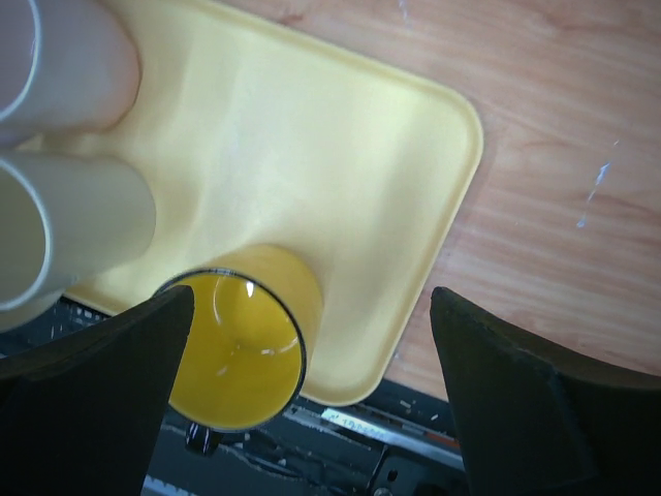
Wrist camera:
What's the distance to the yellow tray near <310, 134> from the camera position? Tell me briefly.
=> About 25.8 centimeters.
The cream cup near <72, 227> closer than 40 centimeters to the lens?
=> Yep
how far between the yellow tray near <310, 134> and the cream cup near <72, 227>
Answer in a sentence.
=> That's roughly 14.5 centimeters.
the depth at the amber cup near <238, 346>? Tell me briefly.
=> Roughly 27.7 centimeters from the viewpoint.
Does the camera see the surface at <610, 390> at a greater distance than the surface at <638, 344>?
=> Nope
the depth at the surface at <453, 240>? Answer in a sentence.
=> Its depth is about 26.1 centimeters.
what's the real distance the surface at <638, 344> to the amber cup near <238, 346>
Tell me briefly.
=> 26.5 centimeters or so.
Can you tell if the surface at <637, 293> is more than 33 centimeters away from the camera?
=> Nope
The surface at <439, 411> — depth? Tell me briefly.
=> 29.2 centimeters, roughly.
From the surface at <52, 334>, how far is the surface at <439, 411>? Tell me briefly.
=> Close to 30.2 centimeters.
